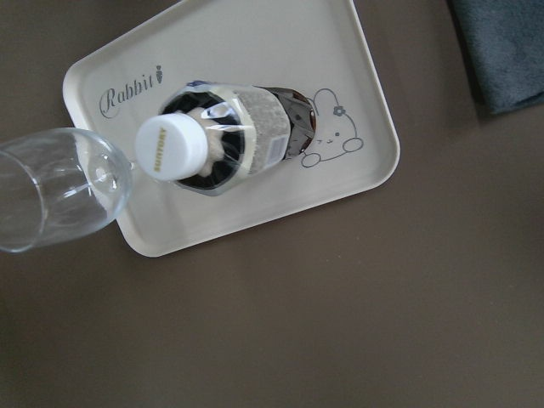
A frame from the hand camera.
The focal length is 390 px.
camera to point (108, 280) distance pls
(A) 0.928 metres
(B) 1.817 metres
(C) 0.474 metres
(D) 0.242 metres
C
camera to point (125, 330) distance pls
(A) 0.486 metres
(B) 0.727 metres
A
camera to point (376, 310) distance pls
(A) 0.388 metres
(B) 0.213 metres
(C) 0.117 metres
A
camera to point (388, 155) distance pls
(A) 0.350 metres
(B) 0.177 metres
A
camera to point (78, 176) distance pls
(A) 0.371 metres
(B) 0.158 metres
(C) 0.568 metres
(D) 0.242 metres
D
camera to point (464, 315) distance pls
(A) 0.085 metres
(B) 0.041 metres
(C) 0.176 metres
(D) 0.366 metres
D
